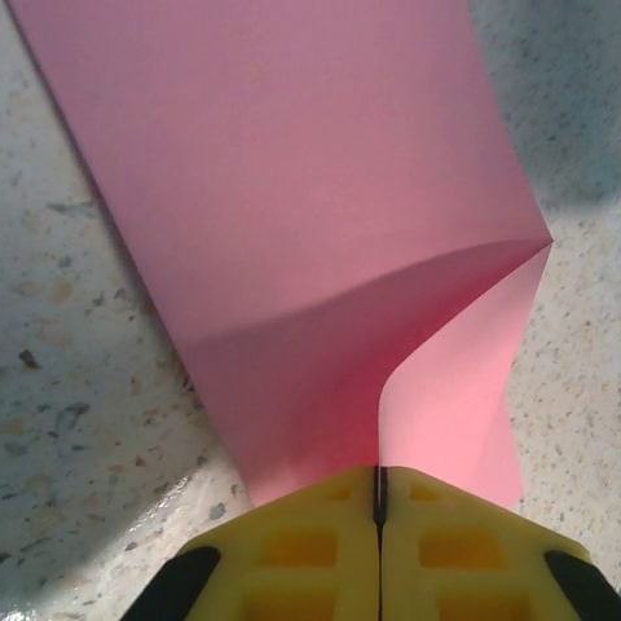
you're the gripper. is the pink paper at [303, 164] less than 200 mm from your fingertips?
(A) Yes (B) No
(A)

